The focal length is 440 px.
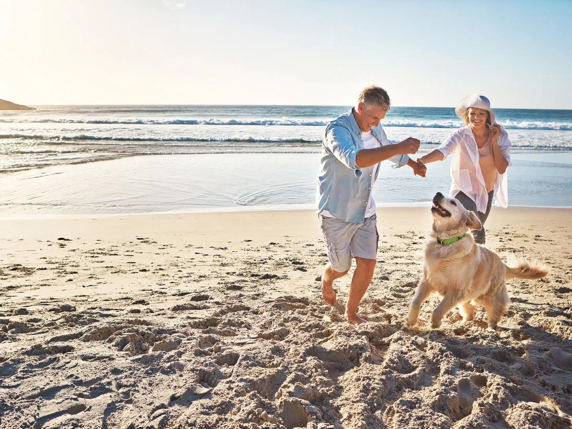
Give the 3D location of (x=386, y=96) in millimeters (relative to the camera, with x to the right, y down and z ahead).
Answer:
(758, -890, 3297)

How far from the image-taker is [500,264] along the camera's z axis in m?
3.90

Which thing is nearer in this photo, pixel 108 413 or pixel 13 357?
pixel 108 413

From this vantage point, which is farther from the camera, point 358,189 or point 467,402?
point 358,189

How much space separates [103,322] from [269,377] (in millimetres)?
1625

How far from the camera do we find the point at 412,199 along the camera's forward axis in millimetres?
9793

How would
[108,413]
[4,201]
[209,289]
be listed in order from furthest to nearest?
[4,201] → [209,289] → [108,413]

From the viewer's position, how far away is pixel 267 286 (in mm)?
4772

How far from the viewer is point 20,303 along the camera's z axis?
4.12m

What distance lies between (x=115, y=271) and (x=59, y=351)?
212 cm

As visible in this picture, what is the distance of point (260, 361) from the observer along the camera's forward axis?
120 inches

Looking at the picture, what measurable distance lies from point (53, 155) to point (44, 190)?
647 centimetres

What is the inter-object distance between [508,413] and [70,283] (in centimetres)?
425

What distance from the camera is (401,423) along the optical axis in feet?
7.89

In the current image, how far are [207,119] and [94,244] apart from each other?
30908 millimetres

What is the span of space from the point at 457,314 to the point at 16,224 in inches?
269

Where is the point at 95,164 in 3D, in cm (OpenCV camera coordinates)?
(-594, -155, 1391)

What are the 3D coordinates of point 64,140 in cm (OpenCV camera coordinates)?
(-1065, -358, 2150)

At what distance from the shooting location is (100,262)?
5554 millimetres

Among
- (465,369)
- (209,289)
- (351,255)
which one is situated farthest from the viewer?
(209,289)

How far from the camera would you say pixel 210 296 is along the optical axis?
440 cm

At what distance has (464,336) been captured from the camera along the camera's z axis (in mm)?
3521

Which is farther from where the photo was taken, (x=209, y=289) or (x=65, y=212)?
(x=65, y=212)
